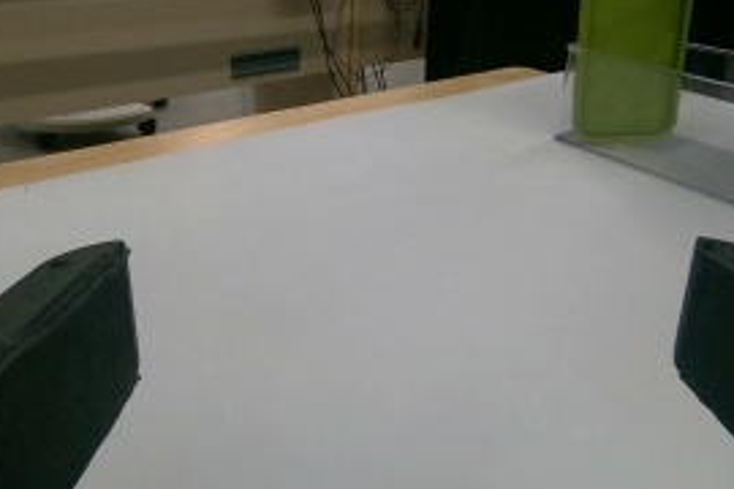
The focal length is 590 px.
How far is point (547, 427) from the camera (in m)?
0.212
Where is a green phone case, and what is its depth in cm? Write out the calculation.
Position in the image: (634, 4)
Edge pixels: (580, 26), (686, 36)
Size in the image = √((686 - 580)² + (36 - 26)²) = 106 px
Physical size ≈ 7.9 cm
Distance from the camera = focal length · physical size / size in the image = 590 · 7.9 / 106 = 44.0 cm
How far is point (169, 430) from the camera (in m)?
0.206
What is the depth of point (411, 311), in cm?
27.1
